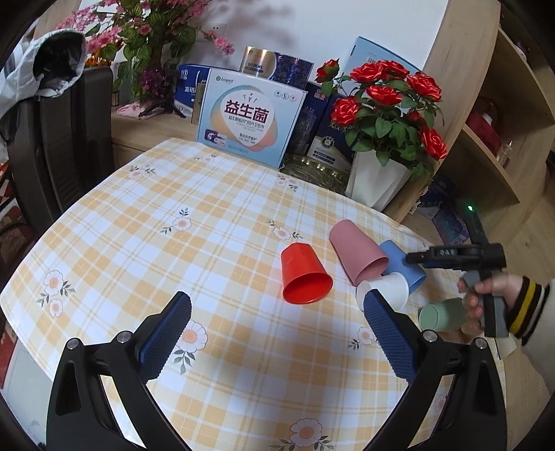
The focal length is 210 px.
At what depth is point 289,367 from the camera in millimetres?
212

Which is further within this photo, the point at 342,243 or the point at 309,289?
the point at 342,243

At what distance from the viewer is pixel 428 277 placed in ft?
1.40

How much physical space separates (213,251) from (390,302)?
0.894 ft

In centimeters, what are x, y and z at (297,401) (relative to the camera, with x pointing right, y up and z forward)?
(2.4, -19.1, 18.1)

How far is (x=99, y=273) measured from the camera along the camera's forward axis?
0.674ft

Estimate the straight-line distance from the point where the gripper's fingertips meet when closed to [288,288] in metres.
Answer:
0.16

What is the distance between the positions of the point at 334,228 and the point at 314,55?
0.67 meters

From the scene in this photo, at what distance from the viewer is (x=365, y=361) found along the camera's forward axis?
0.24 metres

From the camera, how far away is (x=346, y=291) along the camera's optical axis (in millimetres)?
321

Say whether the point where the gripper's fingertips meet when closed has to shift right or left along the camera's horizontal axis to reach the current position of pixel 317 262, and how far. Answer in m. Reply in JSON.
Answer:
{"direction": "right", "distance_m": 0.053}

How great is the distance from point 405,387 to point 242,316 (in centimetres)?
27.4

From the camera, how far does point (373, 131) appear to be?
37.7 cm

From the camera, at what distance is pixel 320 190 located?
528mm

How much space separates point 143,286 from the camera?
22.2cm

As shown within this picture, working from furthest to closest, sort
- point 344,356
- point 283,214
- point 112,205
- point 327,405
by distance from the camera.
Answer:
1. point 283,214
2. point 112,205
3. point 344,356
4. point 327,405

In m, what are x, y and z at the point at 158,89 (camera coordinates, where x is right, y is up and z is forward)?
(-0.481, 0.572, 0.628)

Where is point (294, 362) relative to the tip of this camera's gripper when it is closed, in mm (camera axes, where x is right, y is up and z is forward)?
(22, -122, 87)

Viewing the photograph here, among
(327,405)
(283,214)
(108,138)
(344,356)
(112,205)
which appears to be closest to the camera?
(327,405)

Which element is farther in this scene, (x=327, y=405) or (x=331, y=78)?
(x=331, y=78)

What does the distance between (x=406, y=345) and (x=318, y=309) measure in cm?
22.9

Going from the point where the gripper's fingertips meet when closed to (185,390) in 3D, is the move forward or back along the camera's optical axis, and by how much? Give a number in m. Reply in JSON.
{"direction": "forward", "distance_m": 0.027}

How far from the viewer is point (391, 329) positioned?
0.08 m

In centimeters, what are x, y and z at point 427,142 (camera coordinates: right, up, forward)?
(30.4, 17.8, 32.3)

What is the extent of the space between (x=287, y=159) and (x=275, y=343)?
0.55 meters

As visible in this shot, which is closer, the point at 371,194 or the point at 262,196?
the point at 262,196

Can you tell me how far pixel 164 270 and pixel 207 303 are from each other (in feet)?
0.24
